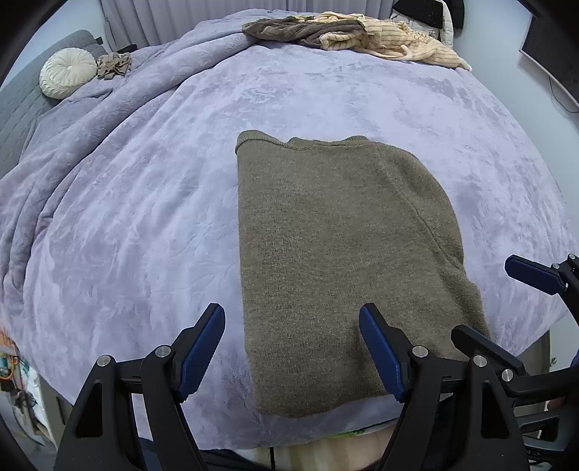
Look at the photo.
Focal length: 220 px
Could you estimate how far point (x=261, y=246) is from the camera? 6.5 inches
what is distance of point (x=153, y=364) to the camera 2.4 inches
Give me the direct distance from point (x=153, y=364) to point (x=261, y=246). 4.5 inches
